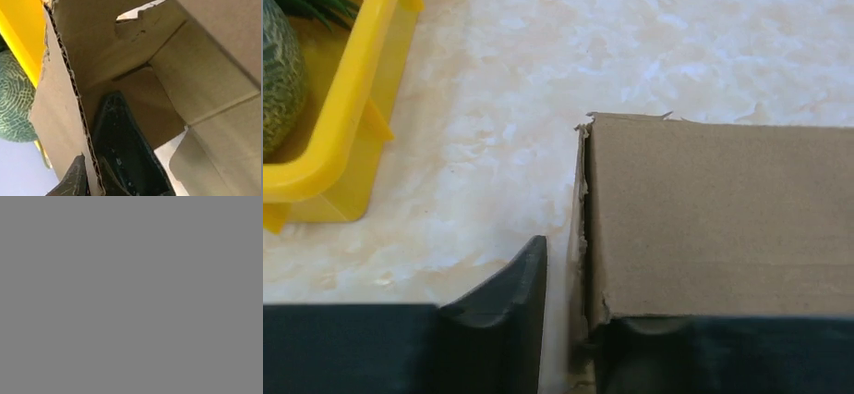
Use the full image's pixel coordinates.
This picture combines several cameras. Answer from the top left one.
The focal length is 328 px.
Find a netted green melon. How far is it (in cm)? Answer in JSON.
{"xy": [5, 109], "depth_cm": 37.5}
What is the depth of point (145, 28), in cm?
18.0
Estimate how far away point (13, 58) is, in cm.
38.6
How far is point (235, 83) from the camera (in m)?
0.186
